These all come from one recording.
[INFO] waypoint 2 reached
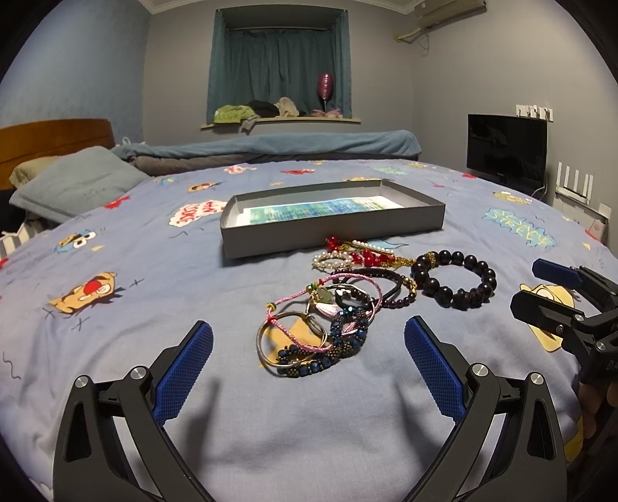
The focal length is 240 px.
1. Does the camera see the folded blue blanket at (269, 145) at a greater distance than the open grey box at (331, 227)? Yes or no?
Yes
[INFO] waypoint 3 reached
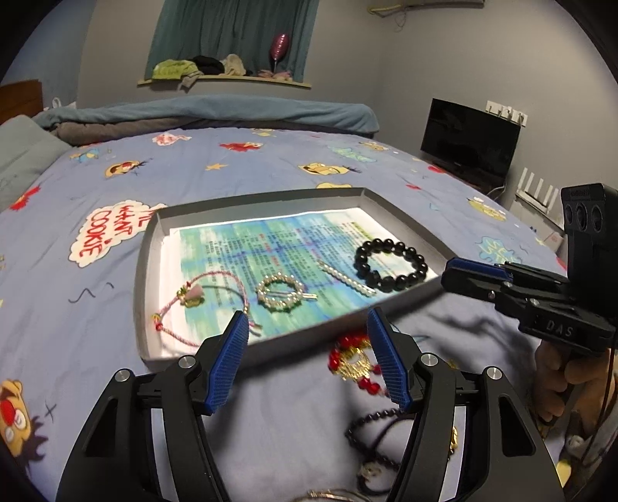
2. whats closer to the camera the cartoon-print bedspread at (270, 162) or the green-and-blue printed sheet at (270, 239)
The green-and-blue printed sheet
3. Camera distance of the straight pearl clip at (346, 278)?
22.5 centimeters
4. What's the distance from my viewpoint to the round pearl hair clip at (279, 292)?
20.4 centimeters
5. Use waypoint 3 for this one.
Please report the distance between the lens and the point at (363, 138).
107.3 centimeters
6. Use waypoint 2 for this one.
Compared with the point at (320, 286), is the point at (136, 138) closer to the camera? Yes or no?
No
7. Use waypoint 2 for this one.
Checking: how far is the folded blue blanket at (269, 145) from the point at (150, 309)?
116.4 centimeters
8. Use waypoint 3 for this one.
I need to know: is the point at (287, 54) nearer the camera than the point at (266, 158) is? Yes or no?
No
